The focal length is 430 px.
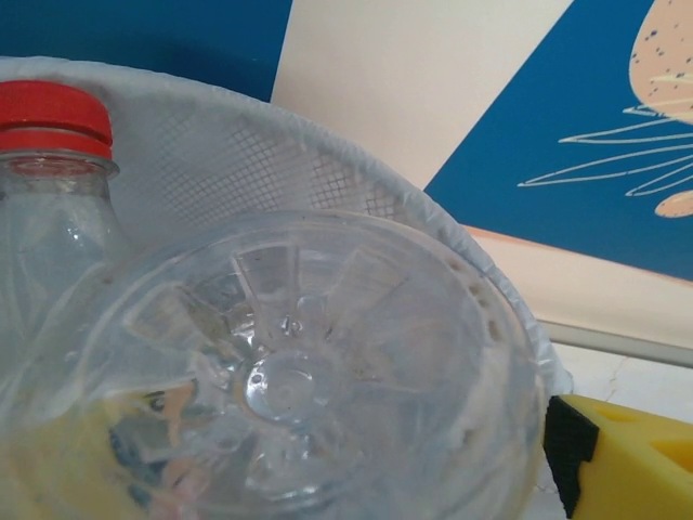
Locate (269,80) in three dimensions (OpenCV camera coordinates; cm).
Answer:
(-4.5, -10.2, 24.2)

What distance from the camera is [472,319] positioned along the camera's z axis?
0.460 feet

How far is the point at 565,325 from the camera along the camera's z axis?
51.7 centimetres

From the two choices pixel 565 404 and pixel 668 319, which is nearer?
pixel 565 404

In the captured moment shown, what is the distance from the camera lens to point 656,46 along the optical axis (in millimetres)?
211

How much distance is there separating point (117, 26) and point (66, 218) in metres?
0.15

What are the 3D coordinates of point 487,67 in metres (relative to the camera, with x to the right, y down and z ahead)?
(0.075, -0.103, 0.227)

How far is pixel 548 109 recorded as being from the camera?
24.9cm

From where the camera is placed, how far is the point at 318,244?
0.16 m

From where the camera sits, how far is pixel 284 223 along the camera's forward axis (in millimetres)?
159

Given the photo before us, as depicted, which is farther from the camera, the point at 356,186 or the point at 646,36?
the point at 646,36

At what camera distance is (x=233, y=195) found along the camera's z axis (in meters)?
0.16

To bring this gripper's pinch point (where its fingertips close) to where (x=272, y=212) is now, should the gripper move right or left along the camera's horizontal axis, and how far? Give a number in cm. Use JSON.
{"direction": "left", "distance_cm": 3.0}

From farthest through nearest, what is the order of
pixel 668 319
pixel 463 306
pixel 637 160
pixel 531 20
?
1. pixel 668 319
2. pixel 637 160
3. pixel 531 20
4. pixel 463 306

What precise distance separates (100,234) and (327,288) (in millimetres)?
77

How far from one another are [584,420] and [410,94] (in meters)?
0.21

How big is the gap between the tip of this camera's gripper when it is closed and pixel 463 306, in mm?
64

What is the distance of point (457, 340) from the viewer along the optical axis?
14.3 centimetres

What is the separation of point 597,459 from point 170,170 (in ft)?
0.49

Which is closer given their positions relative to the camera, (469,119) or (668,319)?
(469,119)

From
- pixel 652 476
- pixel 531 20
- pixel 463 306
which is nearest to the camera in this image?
pixel 652 476

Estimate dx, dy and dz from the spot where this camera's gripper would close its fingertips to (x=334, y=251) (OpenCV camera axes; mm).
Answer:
(-6, -38, 65)

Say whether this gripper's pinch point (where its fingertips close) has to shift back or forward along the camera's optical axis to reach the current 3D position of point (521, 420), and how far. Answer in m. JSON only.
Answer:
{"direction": "forward", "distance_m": 0.038}

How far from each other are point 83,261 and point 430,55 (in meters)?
0.19

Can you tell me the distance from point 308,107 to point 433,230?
15.2cm

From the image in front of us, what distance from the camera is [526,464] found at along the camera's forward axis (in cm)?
12.9

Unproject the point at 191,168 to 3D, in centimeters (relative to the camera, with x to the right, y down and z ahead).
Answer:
(-5.6, -3.2, 15.2)
